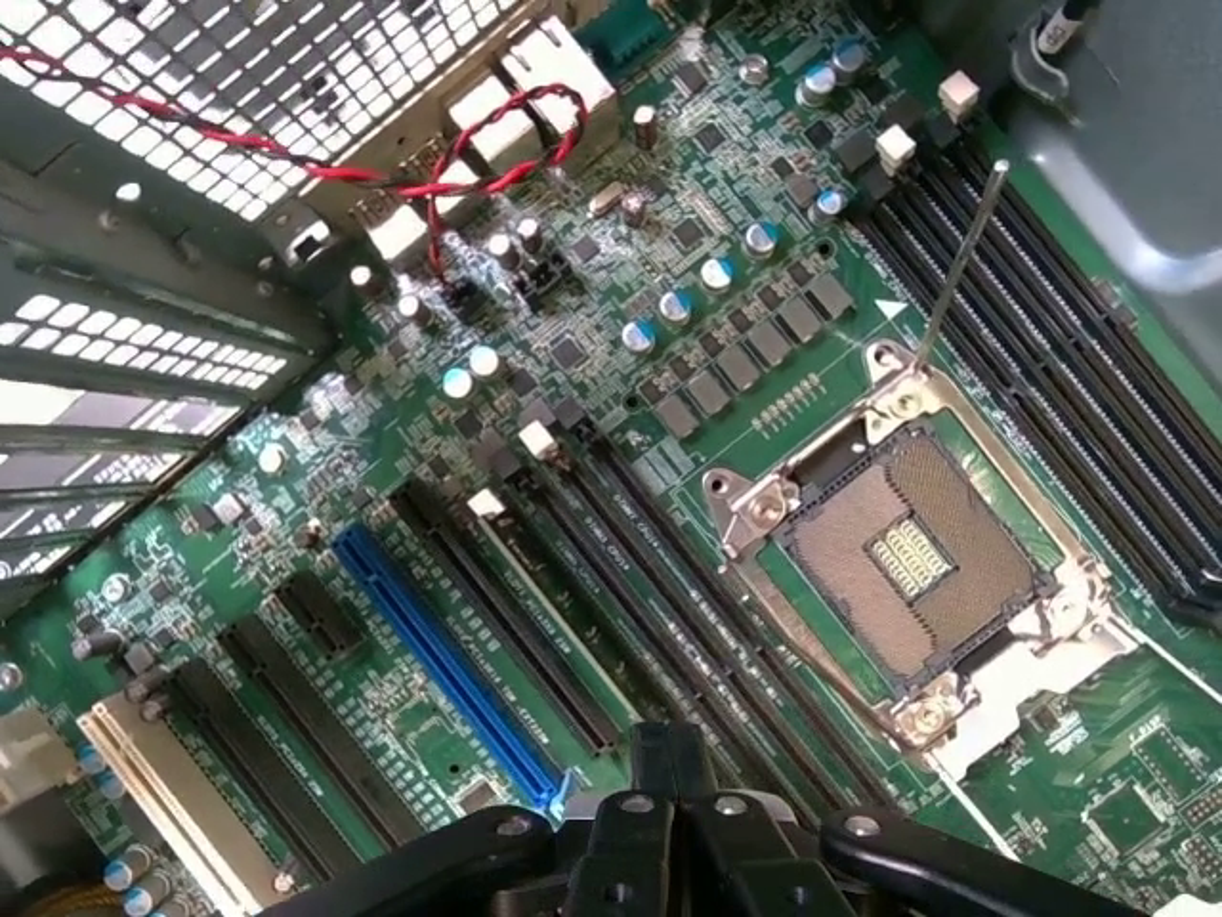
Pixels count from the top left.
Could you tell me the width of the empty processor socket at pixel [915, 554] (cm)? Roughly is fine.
Roughly 5 cm.
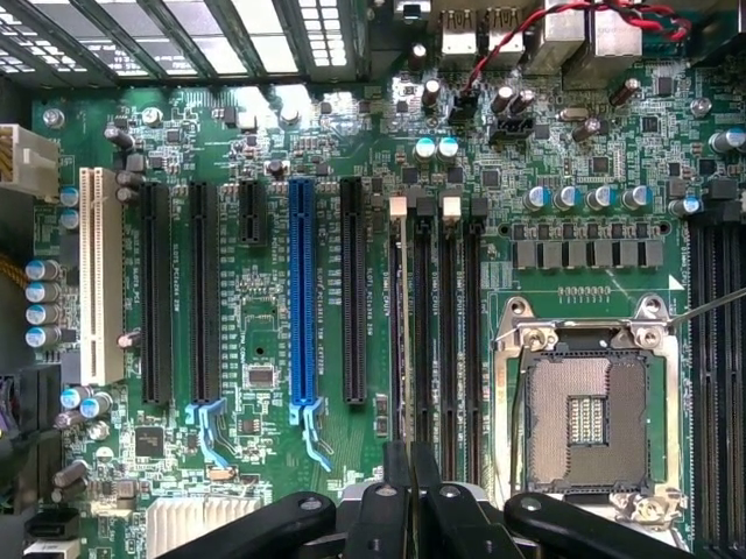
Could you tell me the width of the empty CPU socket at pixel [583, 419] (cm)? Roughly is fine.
Roughly 5 cm.
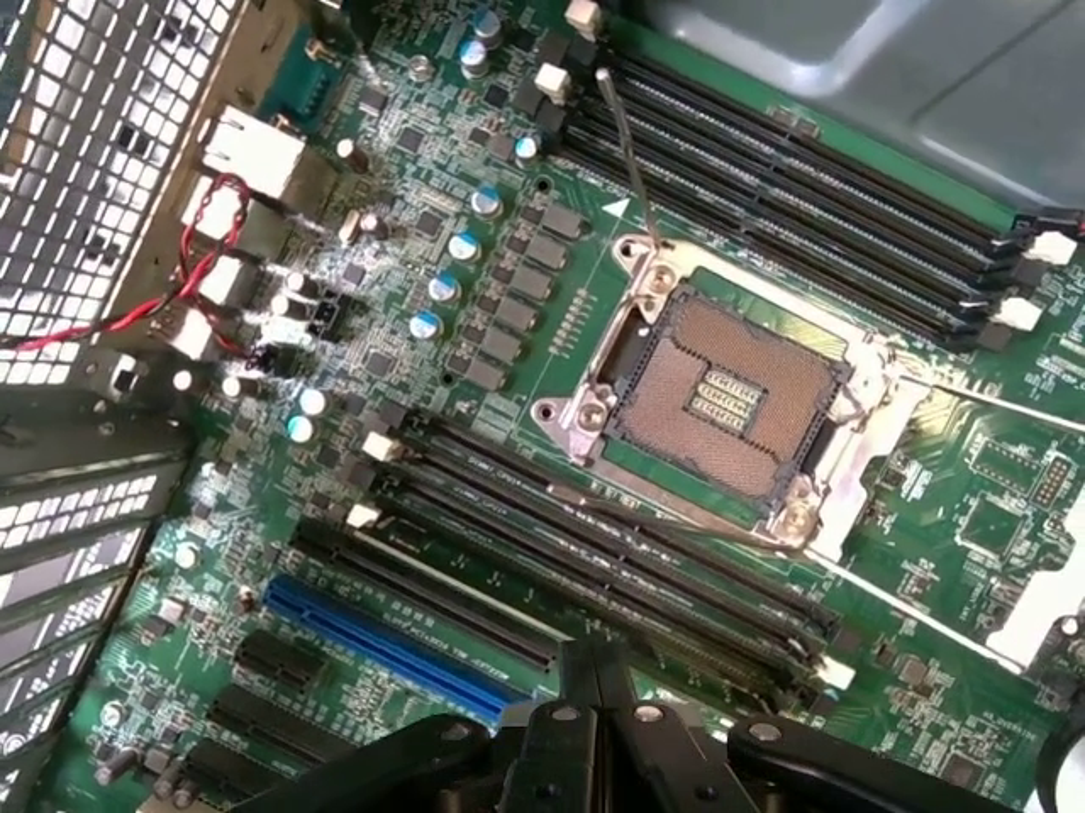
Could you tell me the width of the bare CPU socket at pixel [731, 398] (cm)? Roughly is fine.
Roughly 6 cm.
